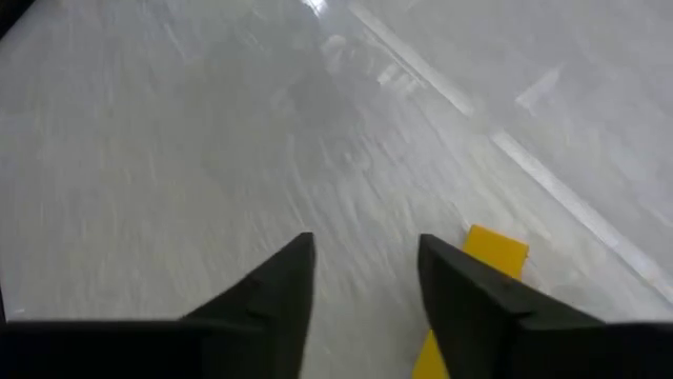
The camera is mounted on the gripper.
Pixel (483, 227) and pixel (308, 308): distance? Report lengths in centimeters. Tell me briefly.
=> Just about 10.6 centimeters.
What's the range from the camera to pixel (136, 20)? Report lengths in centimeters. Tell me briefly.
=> 32.1 centimeters, roughly.
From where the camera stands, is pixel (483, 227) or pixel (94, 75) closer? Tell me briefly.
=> Pixel (483, 227) is nearer.
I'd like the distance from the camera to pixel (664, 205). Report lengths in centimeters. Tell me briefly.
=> Depth: 14.5 centimeters.
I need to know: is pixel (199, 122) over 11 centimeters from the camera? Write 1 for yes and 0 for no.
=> 1
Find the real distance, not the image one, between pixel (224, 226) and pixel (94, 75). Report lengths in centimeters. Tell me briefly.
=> ~23.3 centimeters
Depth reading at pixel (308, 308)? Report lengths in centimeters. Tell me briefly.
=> I'd estimate 9.0 centimeters.
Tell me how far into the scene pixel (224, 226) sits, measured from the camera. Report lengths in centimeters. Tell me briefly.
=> Pixel (224, 226) sits about 23.1 centimeters away.
